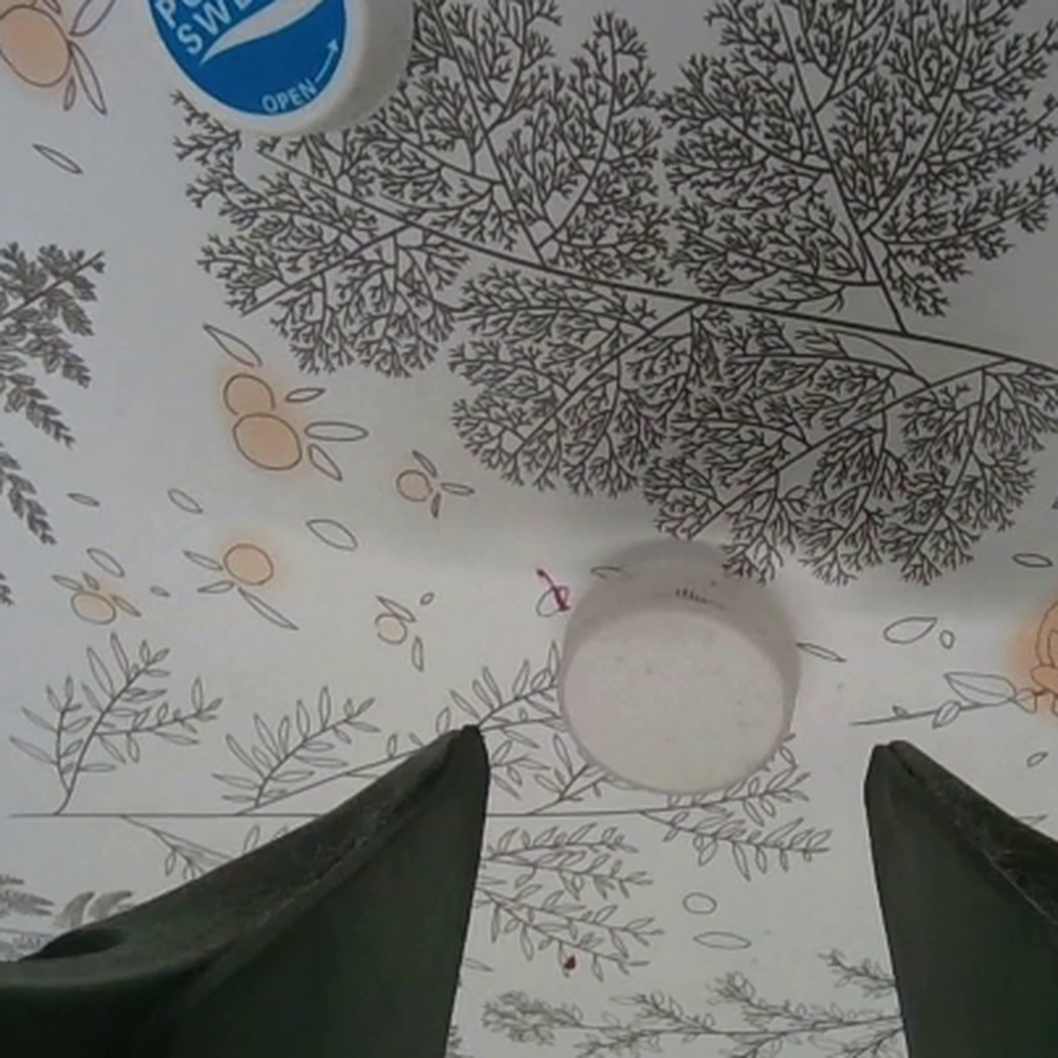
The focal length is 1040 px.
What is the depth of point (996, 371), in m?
0.147
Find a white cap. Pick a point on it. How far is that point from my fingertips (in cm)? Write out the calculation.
Where the fingertips would meet: at (673, 756), depth ≈ 14.9 cm
White cap: at (279, 64), depth ≈ 12.3 cm
Ahead = object depth - fingertip depth = 12.3 - 14.9 = -2.6 cm
Right of the fingertips ≈ -4.7 cm
Down from the fingertips ≈ -8.6 cm
Straight-line distance = √(ahead² + right² + down²) = √((-2.6)² + (-4.7)² + (-8.6)²) = 10.1 cm
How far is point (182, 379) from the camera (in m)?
0.162
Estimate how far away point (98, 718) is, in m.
0.200
